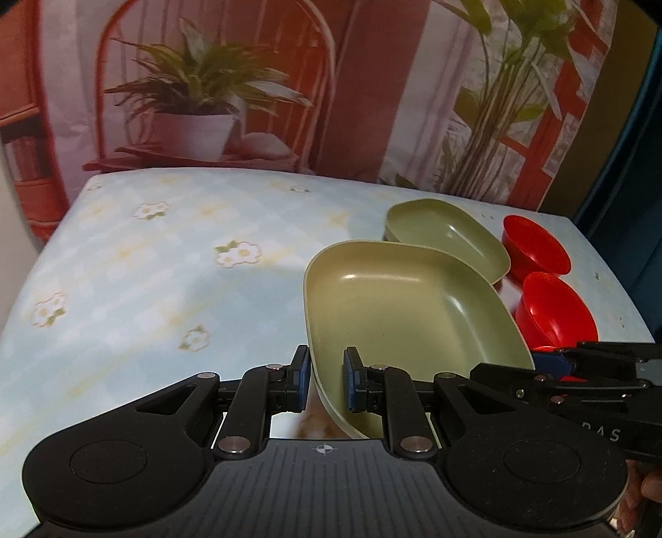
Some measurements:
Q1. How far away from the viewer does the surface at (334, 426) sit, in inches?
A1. 8.0 in

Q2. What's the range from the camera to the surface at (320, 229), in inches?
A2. 13.8 in

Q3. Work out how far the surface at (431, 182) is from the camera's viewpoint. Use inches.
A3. 21.5 in

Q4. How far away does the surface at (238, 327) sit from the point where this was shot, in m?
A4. 0.246 m

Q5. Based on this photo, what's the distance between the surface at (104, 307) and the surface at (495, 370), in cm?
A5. 30.9 cm

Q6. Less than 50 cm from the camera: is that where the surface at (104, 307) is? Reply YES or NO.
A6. YES

